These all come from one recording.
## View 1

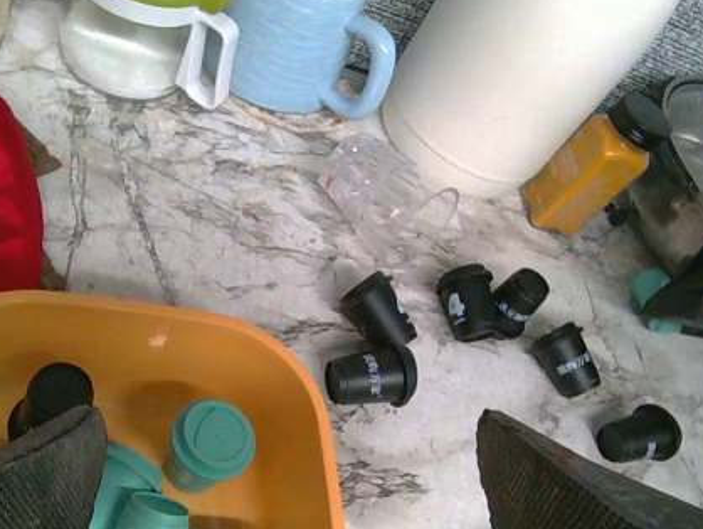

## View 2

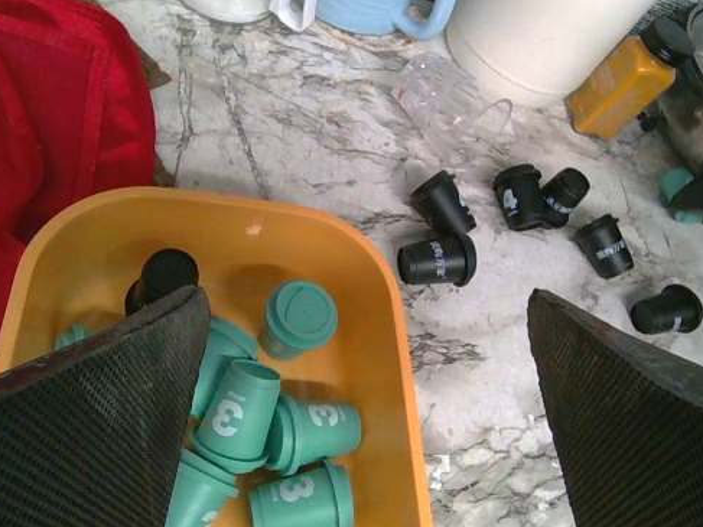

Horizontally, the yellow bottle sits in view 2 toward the right.
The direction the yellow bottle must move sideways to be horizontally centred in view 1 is left.
